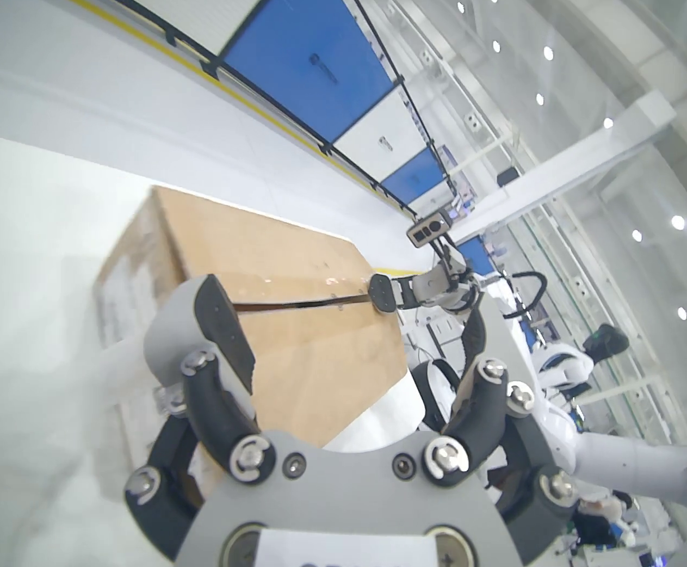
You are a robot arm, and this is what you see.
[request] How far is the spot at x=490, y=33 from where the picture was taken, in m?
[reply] 5.271 m
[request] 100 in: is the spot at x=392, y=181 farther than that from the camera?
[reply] yes
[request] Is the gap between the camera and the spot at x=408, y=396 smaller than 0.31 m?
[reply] no
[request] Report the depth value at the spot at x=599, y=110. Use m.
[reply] 4.329 m
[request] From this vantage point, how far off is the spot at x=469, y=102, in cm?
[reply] 553.6 cm
